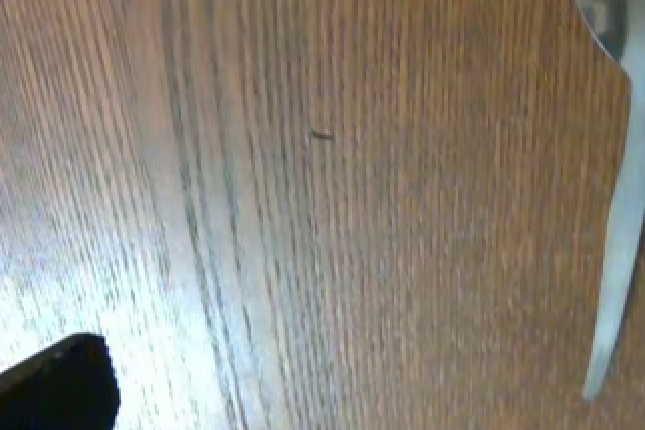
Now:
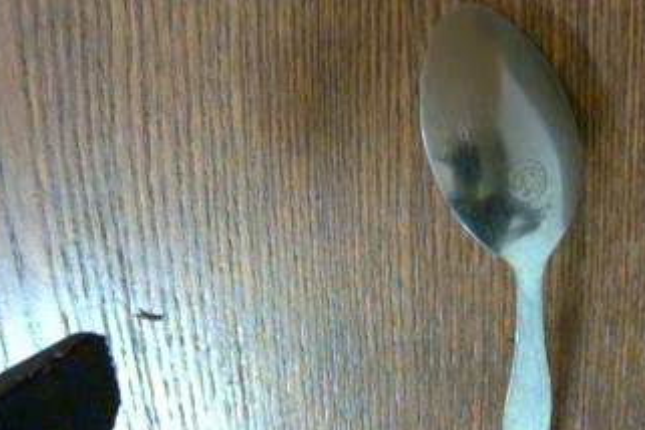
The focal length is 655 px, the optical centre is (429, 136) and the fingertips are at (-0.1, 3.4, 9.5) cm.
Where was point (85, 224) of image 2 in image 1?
[275, 58]
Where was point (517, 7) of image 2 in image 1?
out of view
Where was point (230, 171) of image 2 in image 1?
[396, 14]
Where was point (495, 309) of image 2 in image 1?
[601, 136]
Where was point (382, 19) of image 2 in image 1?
out of view
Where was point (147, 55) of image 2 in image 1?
out of view
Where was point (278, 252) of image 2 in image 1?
[429, 83]
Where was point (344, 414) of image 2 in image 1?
[469, 223]
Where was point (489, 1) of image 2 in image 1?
out of view
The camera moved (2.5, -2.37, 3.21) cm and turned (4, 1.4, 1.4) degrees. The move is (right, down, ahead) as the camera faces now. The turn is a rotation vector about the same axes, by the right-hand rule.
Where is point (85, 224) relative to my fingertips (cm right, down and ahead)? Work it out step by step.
Match in image 1: (275, 58)
Lens distortion: small
With the camera's turn undone = (275, 58) rotated by (-4, -1.4, -1.4) degrees = (258, 108)
Parallax in x = 258 - 85 = 173 px
Pixels from centre = 258 - 429 = -171 px
Depth = (focal length * move right - pixels from centre * move ahead) / parallax = (655 * 2.5 - (-171) * 3.21) / 173 = (1637.5 - (-548.91)) / 173 = 2186.41 / 173 = 12.6 cm
Right of the camera = (x - centre x) * depth / focal length = (85 - 429) * 12.6 / 655 = -6.6 cm
Down from the camera = (y - centre y) * depth / focal length = (224 - 136) * 12.6 / 655 = 1.7 cm
Offset = (right, down, depth) - fingertips = (-6.6, 1.7, 12.6) - (-0.1, 3.4, 9.5) = (-6.5, -1.7, 3.1) cm
Is that point where the fingertips would close? no
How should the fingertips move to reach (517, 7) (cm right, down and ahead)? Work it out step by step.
Match in image 1: out of view, so can't triangulate
Depth: about 11.0 cm
Right of the camera = (x - centre x) * depth / focal length = (517 - 429) * 11.0 / 655 = 1.5 cm
Down from the camera = (y - centre y) * depth / focal length = (7 - 136) * 11.0 / 655 = -2.2 cm
Offset = (right, down, depth) - fingertips = (1.5, -2.2, 11.0) - (-0.1, 3.4, 9.5) = (1.6, -5.6, 1.5) cm
Is that point where the fingertips would close? no
